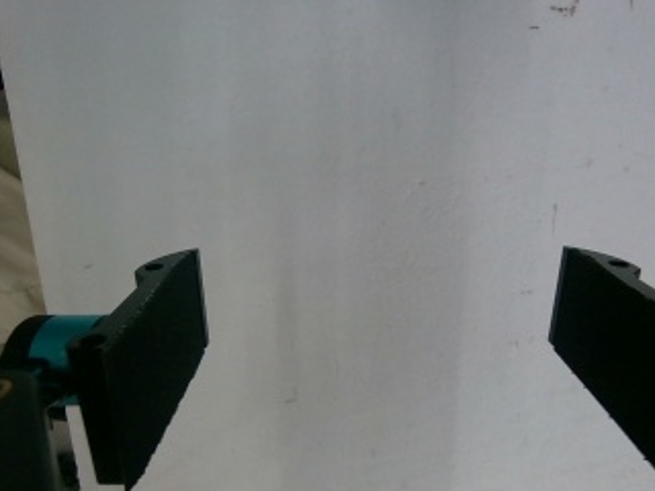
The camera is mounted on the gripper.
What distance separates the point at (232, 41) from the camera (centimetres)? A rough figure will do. approximately 18 cm
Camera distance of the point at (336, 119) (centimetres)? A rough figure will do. approximately 19 cm
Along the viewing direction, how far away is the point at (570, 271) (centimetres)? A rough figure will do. approximately 10 cm
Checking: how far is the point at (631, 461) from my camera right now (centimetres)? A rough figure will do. approximately 25 cm
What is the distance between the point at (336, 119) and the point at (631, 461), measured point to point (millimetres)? approximately 252 mm
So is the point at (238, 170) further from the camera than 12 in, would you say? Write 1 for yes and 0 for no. 0
